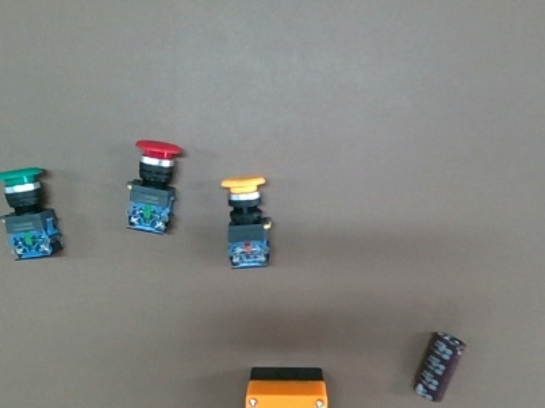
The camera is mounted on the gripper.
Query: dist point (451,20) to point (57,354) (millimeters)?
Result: ~482 mm
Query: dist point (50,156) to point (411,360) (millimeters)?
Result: ~392 mm
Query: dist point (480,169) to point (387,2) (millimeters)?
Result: ~171 mm
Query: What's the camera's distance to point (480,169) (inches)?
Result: ~18.9 in
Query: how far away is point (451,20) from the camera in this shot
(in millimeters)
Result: ~465 mm
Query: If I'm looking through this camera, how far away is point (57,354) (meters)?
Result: ~0.513 m
